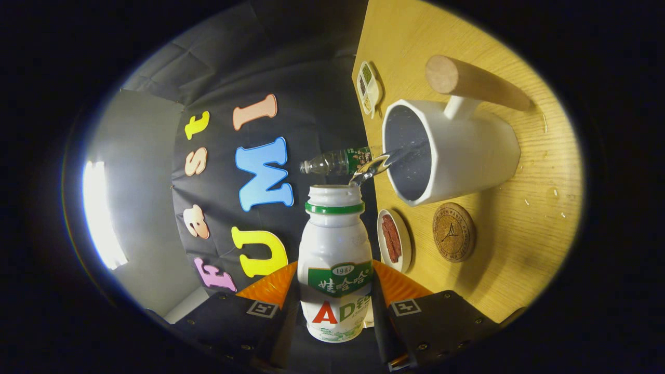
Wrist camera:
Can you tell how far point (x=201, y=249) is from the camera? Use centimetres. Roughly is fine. That's 80 centimetres.
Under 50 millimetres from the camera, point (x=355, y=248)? no
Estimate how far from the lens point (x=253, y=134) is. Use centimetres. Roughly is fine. Maybe 75 centimetres.
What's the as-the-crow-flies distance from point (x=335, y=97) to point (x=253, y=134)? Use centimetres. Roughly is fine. About 46 centimetres.
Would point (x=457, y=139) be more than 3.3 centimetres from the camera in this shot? yes
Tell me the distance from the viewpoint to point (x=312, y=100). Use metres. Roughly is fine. Estimated at 0.72 metres.
